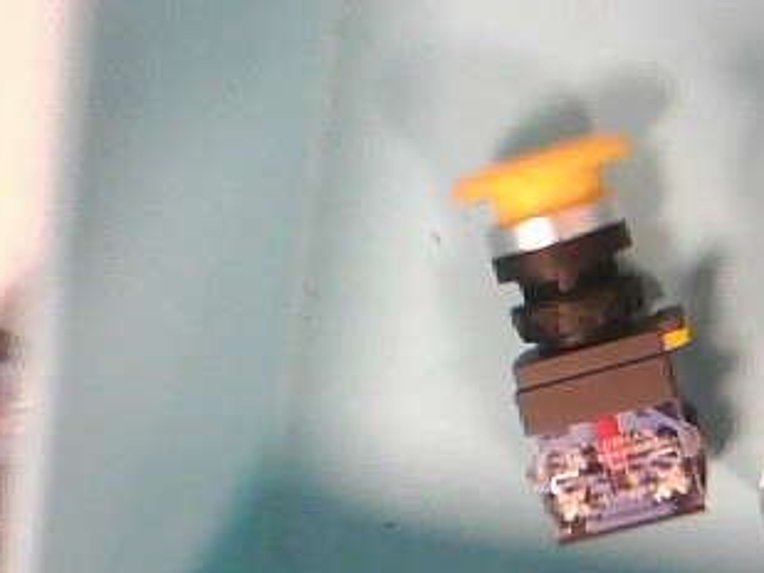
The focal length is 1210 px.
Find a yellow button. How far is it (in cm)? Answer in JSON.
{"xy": [547, 181], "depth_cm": 24.8}
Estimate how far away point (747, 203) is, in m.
0.275
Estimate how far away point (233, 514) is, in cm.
26.7
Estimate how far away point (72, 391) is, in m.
0.192
